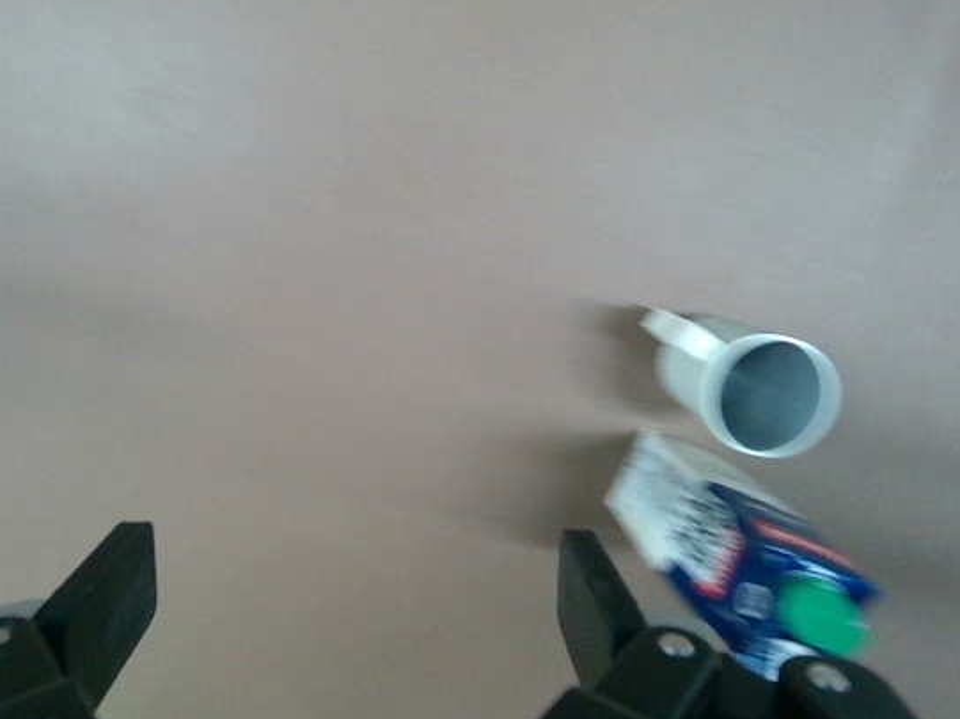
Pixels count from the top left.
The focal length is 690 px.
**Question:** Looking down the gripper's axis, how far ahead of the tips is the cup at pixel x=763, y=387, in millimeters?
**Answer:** 349

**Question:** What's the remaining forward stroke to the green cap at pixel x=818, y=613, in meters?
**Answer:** 0.18

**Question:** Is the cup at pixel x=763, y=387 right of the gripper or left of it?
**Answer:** right

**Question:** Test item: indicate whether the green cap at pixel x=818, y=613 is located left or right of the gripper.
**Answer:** right

